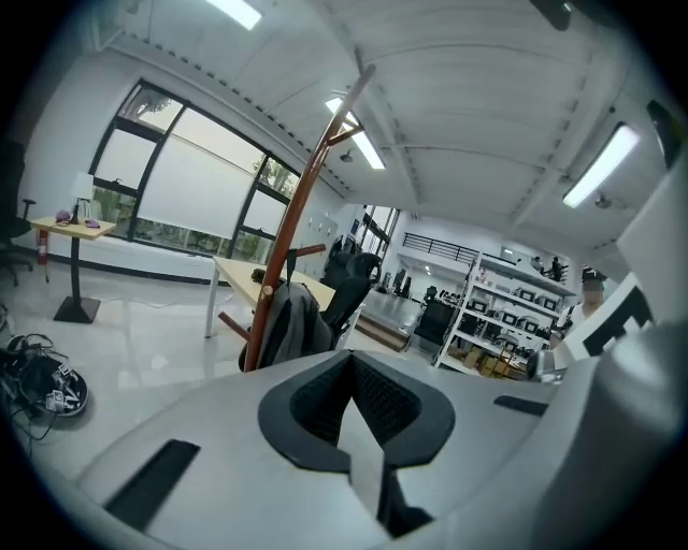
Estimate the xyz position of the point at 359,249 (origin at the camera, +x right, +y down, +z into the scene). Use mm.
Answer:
(358, -629, 4345)

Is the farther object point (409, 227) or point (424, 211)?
point (409, 227)

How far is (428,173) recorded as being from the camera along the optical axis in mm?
2065

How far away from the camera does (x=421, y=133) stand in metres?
1.41

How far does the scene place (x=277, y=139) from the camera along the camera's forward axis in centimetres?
204.2

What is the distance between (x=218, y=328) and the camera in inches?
49.97

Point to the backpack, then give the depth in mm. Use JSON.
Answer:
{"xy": [283, 321], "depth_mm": 249}

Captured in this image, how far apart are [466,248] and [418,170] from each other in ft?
10.03

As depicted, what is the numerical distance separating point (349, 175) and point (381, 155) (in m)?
1.47

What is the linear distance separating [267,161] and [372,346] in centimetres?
349.6

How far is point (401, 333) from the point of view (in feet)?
8.06

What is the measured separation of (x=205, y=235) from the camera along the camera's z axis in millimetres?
2053

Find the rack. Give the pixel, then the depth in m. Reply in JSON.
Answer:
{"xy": [303, 193], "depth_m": 0.294}

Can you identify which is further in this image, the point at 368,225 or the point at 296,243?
the point at 368,225

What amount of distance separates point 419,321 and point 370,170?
9.029 ft

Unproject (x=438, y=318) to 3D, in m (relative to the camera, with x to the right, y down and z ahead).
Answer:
(1.436, 0.719, 2.290)

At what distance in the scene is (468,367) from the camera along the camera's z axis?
1.77m

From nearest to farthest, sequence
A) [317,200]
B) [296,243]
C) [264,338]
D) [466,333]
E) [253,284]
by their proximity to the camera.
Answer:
[264,338], [253,284], [466,333], [296,243], [317,200]

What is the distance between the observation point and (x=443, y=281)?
4.34 metres
